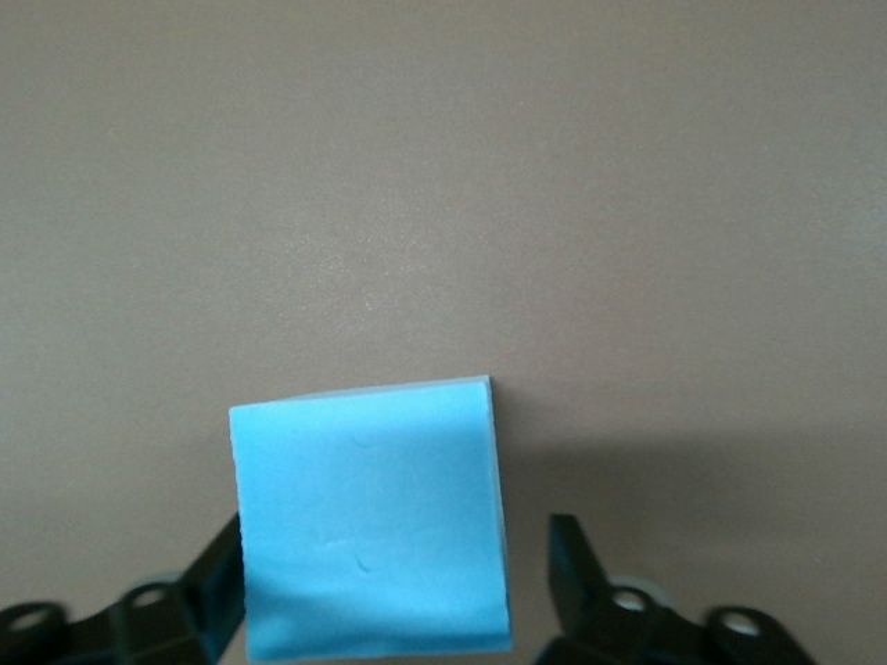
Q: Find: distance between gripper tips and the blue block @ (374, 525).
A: about 0.048 m
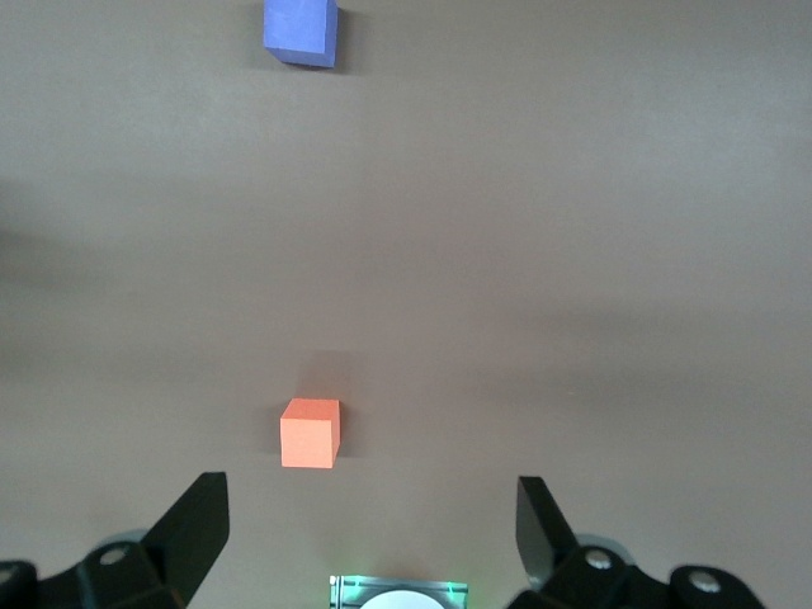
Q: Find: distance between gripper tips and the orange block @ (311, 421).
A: about 0.430 m
